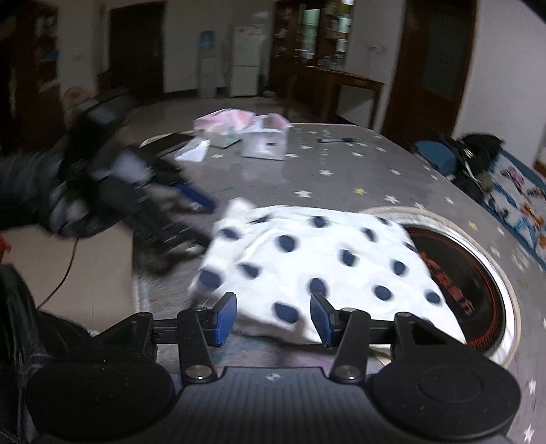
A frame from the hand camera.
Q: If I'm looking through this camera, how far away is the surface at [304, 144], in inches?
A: about 22.6 inches
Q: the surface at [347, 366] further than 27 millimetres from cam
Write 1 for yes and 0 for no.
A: 1
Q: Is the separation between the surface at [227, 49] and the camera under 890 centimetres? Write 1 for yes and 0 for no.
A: 1
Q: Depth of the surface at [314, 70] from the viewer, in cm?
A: about 227.1 centimetres
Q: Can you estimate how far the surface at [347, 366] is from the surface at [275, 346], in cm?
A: about 15.6 centimetres
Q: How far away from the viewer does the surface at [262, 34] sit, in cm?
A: about 344.9 centimetres
